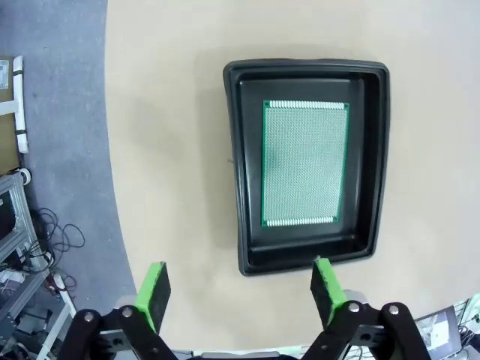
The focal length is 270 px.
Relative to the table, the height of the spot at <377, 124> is 2.5 centimeters.
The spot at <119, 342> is 16.6 centimeters above the table.
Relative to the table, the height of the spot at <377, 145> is 2.5 centimeters.
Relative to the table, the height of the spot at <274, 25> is 0.0 centimeters.
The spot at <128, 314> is 15.9 centimeters above the table.
